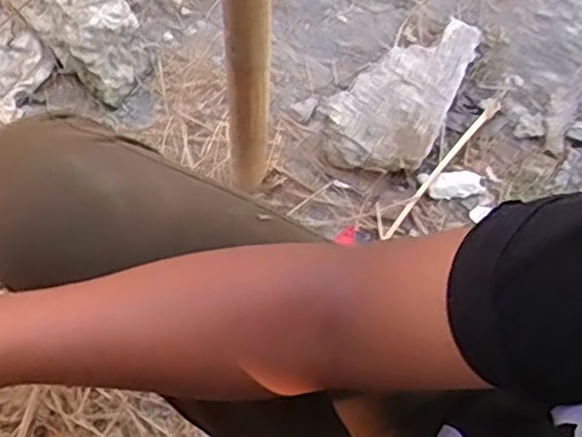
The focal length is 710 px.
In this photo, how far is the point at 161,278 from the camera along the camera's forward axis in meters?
0.375

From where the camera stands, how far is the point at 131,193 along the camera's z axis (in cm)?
41.5

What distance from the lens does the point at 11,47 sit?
98.5 centimetres

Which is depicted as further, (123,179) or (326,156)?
(326,156)

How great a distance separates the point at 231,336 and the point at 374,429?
128 millimetres

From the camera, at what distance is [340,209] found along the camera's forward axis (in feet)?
2.993

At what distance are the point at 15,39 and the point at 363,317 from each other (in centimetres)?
82.9

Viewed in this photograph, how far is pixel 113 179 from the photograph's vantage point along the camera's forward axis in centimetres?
41.5

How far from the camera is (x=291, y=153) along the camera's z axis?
3.116 feet

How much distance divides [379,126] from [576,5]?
1.187 feet

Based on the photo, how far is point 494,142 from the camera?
37.81 inches

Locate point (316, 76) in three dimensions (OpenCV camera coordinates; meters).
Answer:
(0.036, -0.201, 1.010)

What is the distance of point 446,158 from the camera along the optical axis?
952 millimetres

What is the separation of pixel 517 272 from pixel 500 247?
0.71 inches

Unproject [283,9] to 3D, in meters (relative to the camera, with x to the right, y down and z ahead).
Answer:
(-0.012, -0.312, 1.064)

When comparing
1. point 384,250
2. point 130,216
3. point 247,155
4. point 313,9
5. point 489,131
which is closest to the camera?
point 384,250

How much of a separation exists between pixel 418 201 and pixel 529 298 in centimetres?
65.1

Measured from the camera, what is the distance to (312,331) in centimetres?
35.2

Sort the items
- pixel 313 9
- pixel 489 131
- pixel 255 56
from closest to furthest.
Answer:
pixel 255 56, pixel 489 131, pixel 313 9

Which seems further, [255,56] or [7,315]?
[255,56]

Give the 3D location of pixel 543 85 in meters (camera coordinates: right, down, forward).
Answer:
(0.339, -0.179, 0.984)

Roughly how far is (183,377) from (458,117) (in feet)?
2.313

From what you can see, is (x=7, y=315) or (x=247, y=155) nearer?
(x=7, y=315)
